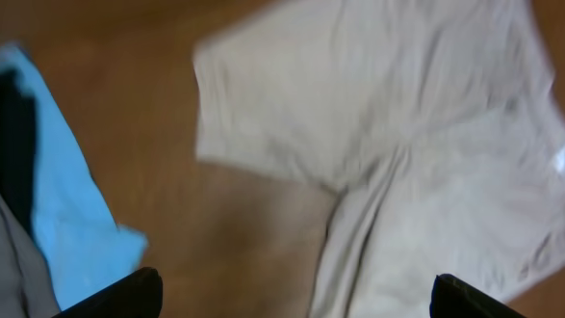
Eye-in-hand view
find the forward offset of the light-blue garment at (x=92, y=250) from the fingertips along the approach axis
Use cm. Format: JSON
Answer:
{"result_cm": 25.4}
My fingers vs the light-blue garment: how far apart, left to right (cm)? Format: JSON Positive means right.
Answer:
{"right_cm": -27.4}
